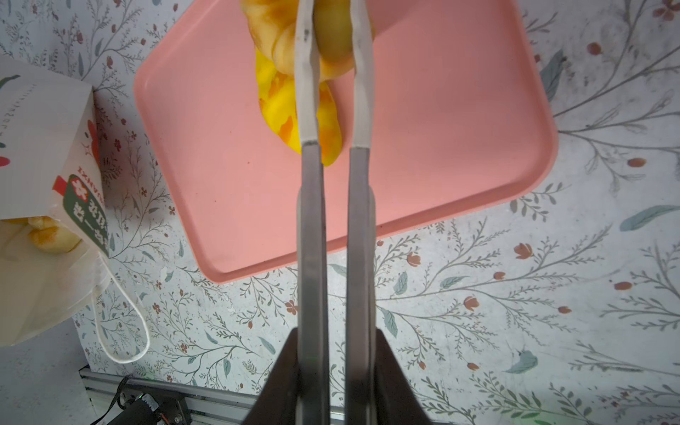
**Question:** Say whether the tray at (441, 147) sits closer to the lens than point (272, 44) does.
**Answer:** no

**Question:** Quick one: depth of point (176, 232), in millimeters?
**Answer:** around 341 mm

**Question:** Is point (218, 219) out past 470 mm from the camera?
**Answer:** no

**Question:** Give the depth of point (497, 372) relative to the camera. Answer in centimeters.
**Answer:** around 20.4 cm

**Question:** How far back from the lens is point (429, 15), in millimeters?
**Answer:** around 175 mm

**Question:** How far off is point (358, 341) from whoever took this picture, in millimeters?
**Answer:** around 65 mm

